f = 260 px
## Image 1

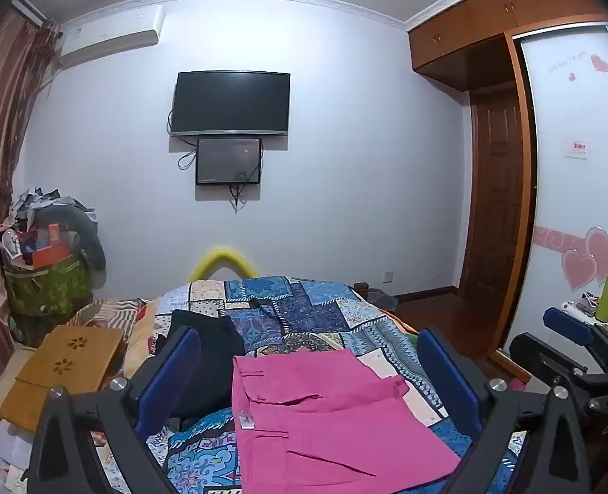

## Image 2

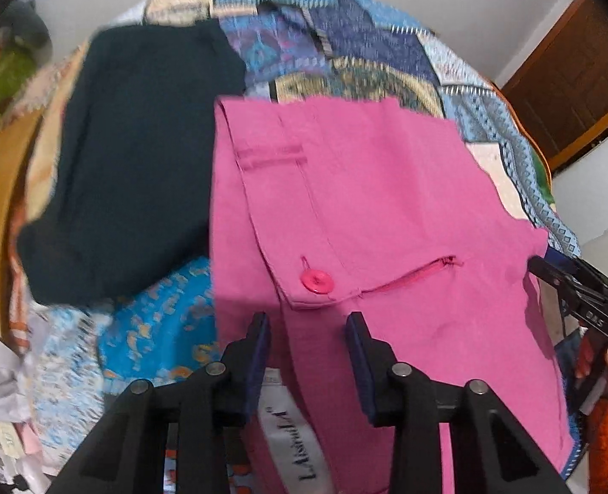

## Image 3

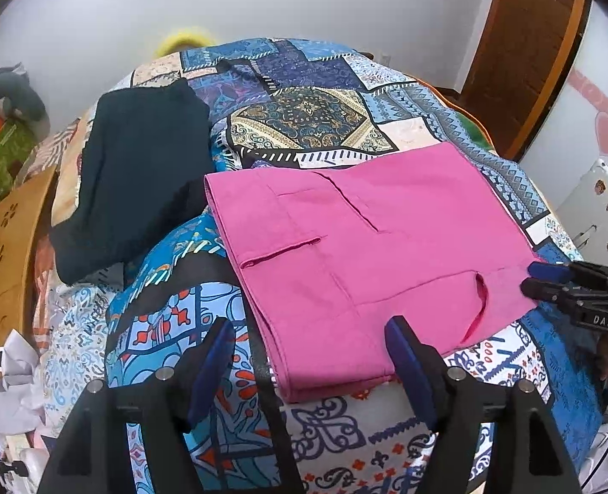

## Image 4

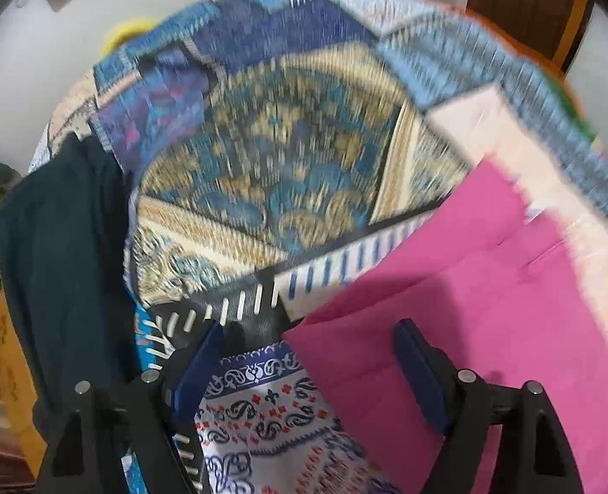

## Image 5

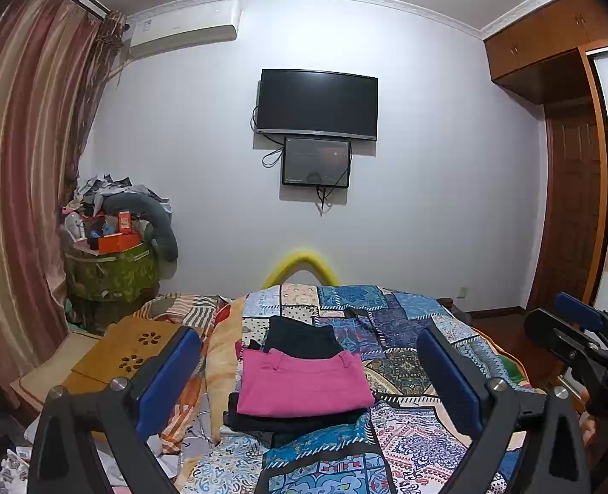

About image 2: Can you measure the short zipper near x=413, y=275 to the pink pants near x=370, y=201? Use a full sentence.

The short zipper near x=413, y=275 and the pink pants near x=370, y=201 are 6 centimeters apart.

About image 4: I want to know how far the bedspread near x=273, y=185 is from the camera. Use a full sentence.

The depth at the bedspread near x=273, y=185 is 15 centimeters.

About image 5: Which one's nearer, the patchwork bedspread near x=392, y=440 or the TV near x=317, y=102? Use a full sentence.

Of the patchwork bedspread near x=392, y=440 and the TV near x=317, y=102, the shallower in depth is the patchwork bedspread.

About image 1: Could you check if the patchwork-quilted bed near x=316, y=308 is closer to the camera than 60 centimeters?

No.

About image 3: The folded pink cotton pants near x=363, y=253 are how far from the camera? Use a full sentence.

Relative to the camera, the folded pink cotton pants near x=363, y=253 sit at a depth of 16 centimeters.

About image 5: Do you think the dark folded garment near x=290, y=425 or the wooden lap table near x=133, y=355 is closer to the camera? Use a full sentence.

Of the dark folded garment near x=290, y=425 and the wooden lap table near x=133, y=355, the shallower in depth is the dark folded garment.

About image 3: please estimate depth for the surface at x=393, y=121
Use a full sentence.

The surface at x=393, y=121 lies at roughly 40 centimeters from the camera.

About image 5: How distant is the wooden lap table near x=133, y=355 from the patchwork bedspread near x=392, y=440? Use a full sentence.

The wooden lap table near x=133, y=355 lies at a distance from the patchwork bedspread near x=392, y=440 of about 70 centimeters.

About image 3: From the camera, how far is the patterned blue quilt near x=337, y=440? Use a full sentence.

Along the camera's viewing axis, the patterned blue quilt near x=337, y=440 is 8 centimeters out.

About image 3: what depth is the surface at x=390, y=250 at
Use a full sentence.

From the lens, the surface at x=390, y=250 is about 16 centimeters away.

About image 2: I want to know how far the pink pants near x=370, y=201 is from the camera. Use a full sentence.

The photo places the pink pants near x=370, y=201 at a depth of 19 centimeters.

